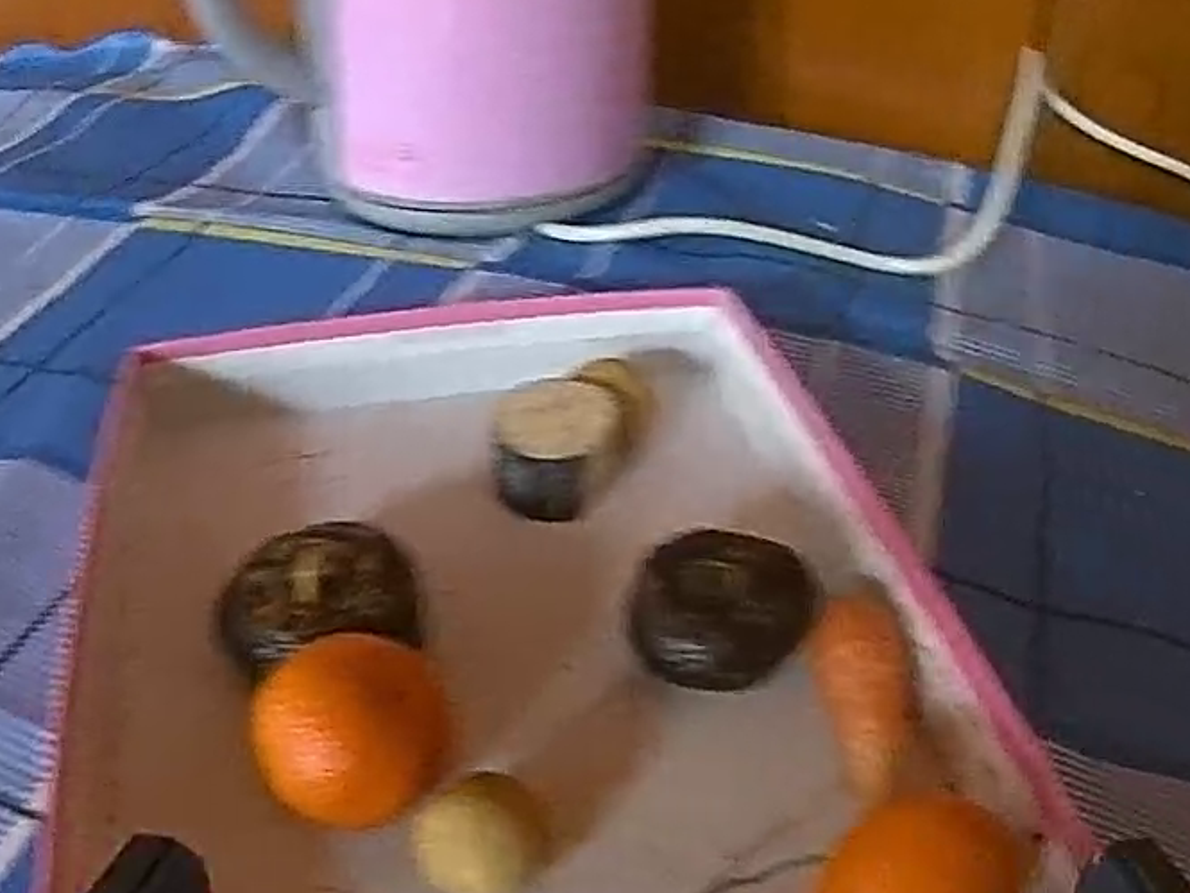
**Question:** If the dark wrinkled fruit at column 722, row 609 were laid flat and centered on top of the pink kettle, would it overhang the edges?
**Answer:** No

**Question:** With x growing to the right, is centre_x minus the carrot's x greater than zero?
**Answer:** No

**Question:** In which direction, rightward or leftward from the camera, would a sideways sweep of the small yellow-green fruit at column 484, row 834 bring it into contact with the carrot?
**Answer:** Rightward

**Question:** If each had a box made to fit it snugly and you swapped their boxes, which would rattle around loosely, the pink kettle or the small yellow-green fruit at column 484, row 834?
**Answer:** The small yellow-green fruit

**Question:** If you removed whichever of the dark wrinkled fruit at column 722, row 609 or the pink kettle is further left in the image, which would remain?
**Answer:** The dark wrinkled fruit

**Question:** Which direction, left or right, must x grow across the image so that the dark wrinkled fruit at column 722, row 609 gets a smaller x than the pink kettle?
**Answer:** Left

